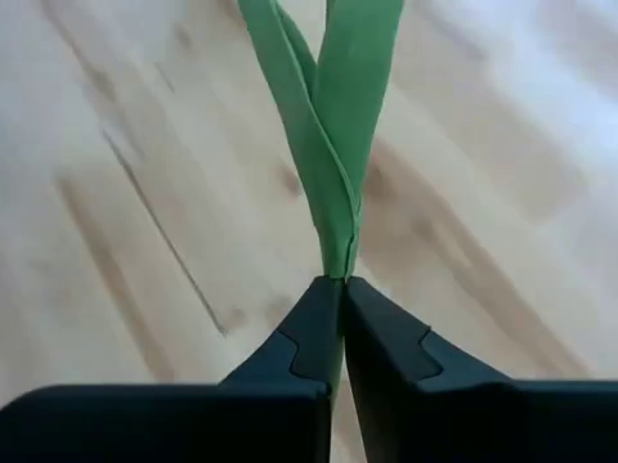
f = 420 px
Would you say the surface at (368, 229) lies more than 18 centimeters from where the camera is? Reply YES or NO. YES
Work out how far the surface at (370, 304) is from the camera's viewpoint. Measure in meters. It's about 0.087 meters away.
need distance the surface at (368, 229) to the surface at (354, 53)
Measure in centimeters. 14.5 centimeters or so.
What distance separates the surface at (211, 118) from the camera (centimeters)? The camera is 27.7 centimeters from the surface at (211, 118).
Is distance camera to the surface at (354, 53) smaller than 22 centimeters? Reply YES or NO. YES
